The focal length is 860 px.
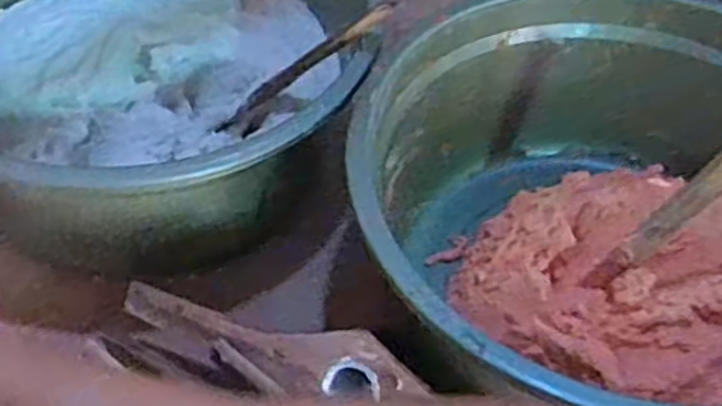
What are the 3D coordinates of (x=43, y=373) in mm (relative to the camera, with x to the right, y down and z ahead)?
(-108, 58, 289)

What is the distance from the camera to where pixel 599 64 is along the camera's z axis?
0.776 m

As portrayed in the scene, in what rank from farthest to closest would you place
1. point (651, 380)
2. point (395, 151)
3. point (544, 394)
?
point (395, 151)
point (651, 380)
point (544, 394)

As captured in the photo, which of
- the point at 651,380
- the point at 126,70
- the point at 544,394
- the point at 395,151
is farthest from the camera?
the point at 126,70

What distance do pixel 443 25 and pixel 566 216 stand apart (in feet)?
0.612

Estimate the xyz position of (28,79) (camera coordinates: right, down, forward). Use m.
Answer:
(-0.294, -0.108, 0.767)

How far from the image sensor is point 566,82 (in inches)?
31.00

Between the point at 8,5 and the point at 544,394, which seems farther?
the point at 8,5

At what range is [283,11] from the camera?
2.821 ft

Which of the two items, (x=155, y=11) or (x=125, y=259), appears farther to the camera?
(x=155, y=11)

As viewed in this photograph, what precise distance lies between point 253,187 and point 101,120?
0.575 feet

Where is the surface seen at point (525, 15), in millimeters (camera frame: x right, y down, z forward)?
(163, -184, 852)

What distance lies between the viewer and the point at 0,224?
739mm

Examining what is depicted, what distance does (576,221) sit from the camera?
70.6cm

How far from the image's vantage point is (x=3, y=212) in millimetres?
730

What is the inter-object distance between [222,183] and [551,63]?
1.025 feet

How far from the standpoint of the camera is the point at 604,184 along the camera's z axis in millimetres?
740

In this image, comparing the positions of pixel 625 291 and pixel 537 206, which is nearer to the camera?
pixel 625 291

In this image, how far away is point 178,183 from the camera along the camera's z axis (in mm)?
606

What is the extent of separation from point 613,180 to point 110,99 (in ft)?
1.492

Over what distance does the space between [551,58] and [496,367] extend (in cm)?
36.7

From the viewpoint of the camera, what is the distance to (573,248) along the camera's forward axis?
2.309ft

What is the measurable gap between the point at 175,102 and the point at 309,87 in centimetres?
13.8
